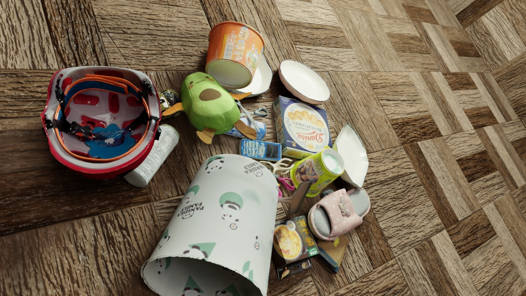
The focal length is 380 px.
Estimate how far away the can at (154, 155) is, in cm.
81.3
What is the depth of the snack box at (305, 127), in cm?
112.5
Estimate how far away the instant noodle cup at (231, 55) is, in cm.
96.1
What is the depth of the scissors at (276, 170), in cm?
100.9
